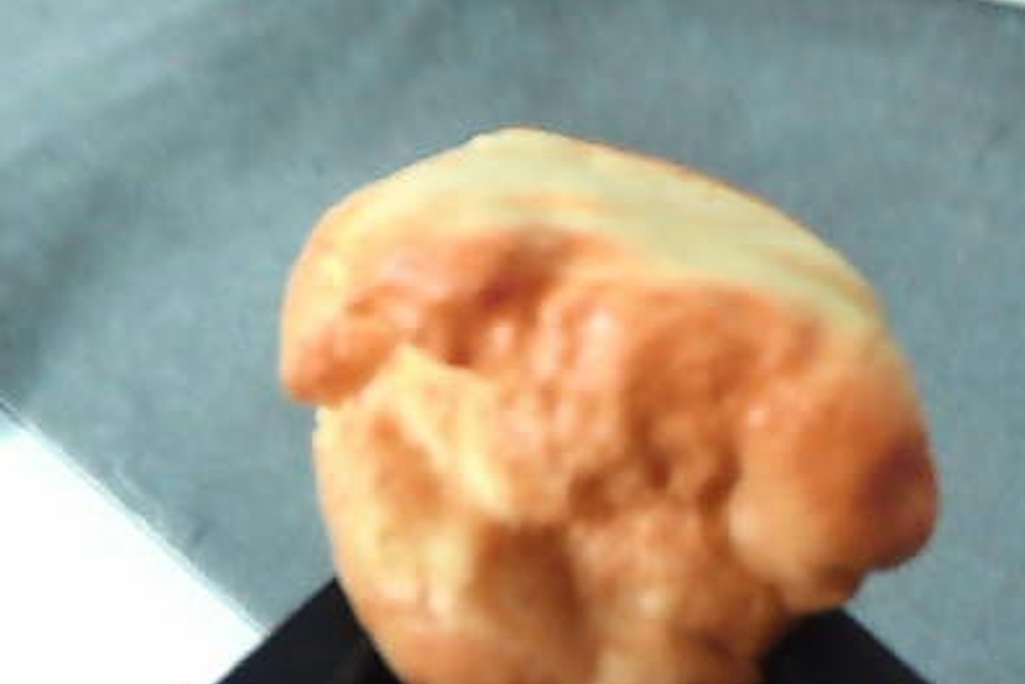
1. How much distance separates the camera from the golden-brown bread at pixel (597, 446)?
~7.9 cm
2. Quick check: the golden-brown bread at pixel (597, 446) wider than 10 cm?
nope
